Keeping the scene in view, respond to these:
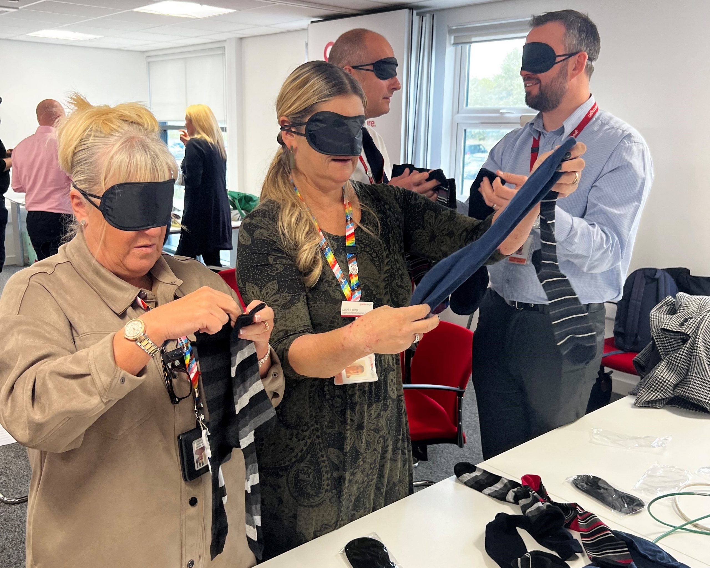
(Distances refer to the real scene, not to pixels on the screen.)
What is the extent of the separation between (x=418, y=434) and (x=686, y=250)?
267cm

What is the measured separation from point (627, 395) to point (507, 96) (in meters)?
3.81

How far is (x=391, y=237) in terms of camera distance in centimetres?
167

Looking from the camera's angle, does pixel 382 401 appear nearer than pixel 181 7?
Yes

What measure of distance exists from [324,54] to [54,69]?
18.9ft

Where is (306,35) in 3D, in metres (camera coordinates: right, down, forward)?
(-0.61, -3.10, 7.41)

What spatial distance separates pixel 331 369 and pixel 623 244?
1209 mm

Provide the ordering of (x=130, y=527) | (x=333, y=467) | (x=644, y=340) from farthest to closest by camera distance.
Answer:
(x=644, y=340), (x=333, y=467), (x=130, y=527)

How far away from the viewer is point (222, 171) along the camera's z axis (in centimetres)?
532

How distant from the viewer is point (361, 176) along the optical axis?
2.29 metres

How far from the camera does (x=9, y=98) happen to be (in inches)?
362

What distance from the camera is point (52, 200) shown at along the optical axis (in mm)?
5488

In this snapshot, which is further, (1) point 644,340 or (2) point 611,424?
(1) point 644,340

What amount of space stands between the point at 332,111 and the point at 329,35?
5.08 metres

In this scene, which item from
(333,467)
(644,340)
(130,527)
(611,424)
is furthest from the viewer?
(644,340)

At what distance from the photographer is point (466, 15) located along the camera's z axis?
536cm

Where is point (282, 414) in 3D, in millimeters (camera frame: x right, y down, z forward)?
(-191, 342, 1553)

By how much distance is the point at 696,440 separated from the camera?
196 cm

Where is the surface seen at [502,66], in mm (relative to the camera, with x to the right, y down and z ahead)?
(1346, -1990, 5426)

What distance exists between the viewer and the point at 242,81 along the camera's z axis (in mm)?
8445

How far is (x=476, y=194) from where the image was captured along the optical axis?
6.61 feet

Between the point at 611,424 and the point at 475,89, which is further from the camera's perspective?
the point at 475,89

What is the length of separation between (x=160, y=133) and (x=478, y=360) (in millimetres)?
1388
